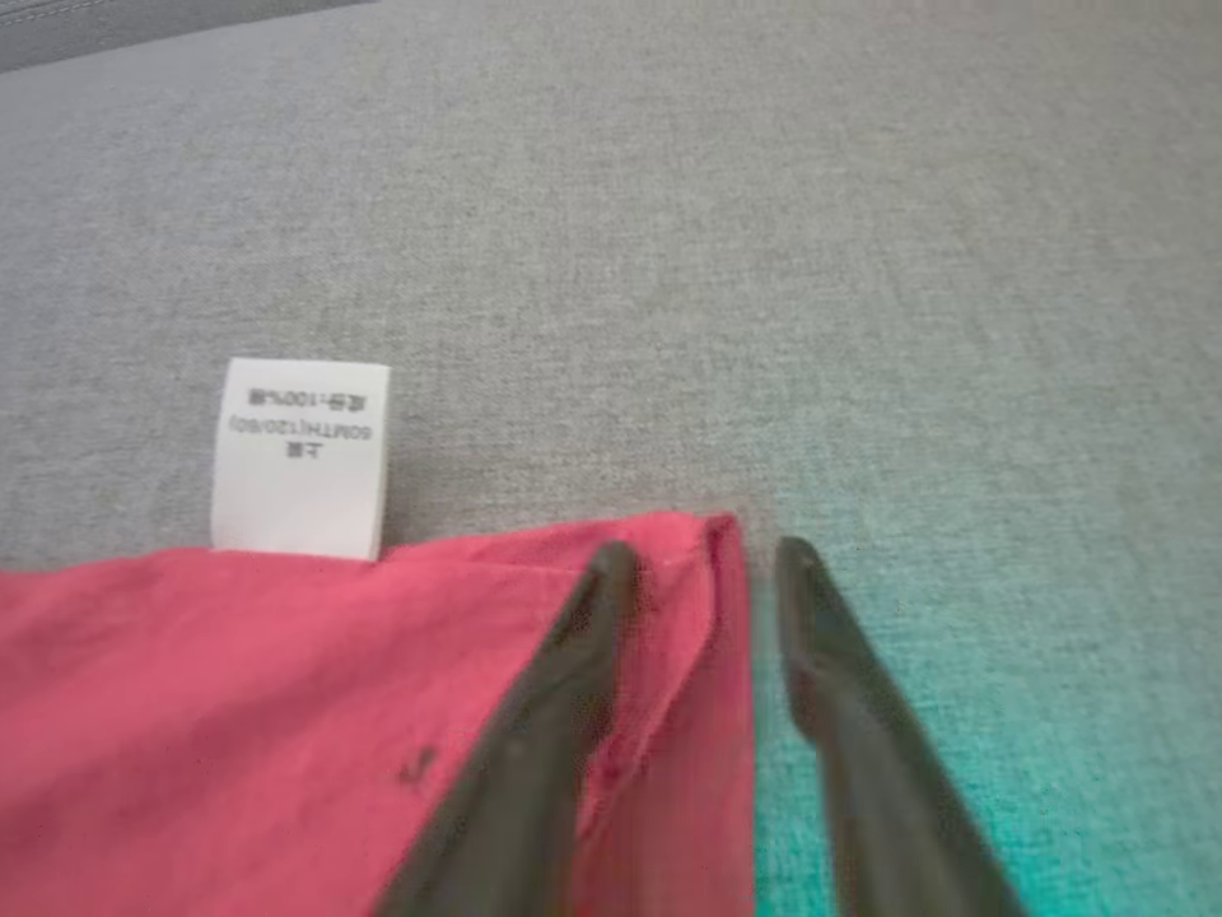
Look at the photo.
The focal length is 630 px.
[request] Please check if the white tag's width goes beyond 0.066 meters.
1) Yes 2) No
[reply] 2)
